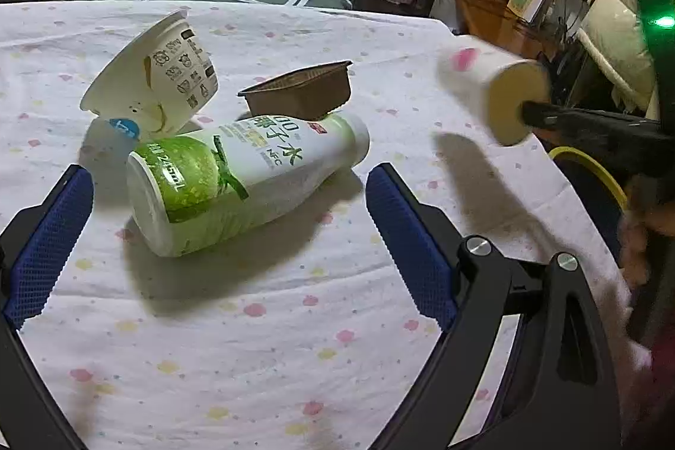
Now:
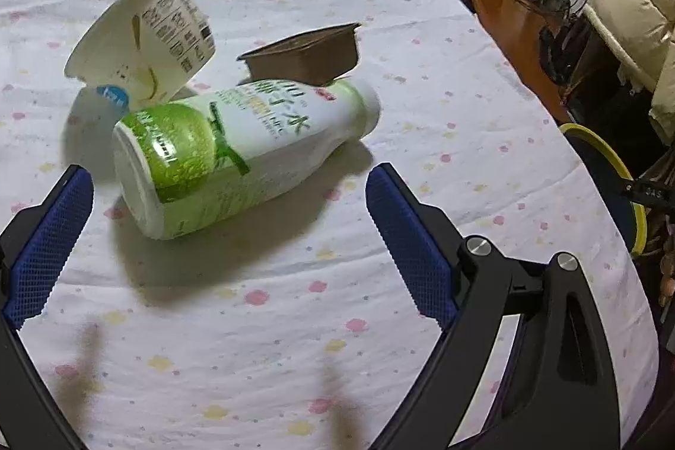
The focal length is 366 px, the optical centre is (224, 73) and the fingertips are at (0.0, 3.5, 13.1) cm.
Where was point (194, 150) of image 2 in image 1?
[200, 177]
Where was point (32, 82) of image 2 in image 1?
[46, 111]
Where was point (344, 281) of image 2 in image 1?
[335, 296]
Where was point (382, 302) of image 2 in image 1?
[370, 316]
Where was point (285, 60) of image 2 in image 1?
[282, 96]
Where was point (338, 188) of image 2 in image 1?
[330, 213]
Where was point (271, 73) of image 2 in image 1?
[268, 108]
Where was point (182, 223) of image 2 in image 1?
[188, 242]
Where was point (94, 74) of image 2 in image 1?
[108, 108]
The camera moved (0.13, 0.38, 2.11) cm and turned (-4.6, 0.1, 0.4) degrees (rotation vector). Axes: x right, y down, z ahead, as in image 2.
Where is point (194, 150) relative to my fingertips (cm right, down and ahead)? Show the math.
Same point in image 1: (200, 177)
Lens distortion: small
With the camera's turn undone = (200, 177) rotated by (4.6, -0.1, -0.4) degrees = (200, 146)
Disparity in x = 200 − 194 = 6 px, too small to triangulate
Depth ≈ 14.1 cm
Right of the camera = (x − centre x) × depth / focal length = (194 − 224) × 14.1 / 366 = -1.2 cm
Down from the camera = (y − centre y) × depth / focal length = (150 − 73) × 14.1 / 366 = 3.0 cm
From the fingertips = (right, down, depth) − fingertips = (-1.2, 3.0, 14.1) − (0.0, 3.5, 13.1) = (-1.2, -0.5, 1.0) cm
Between the fingers? maybe
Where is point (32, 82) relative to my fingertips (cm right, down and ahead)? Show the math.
Same point in image 1: (46, 111)
Lens distortion: too large to triangulate
Depth ≈ 23.4 cm
Right of the camera ≈ -13.6 cm
Down from the camera ≈ 0.6 cm
From the fingertips = (right, down, depth) − fingertips = (-13.6, 0.6, 23.4) − (0.0, 3.5, 13.1) = (-13.6, -2.9, 10.3) cm
Between the fingers? no
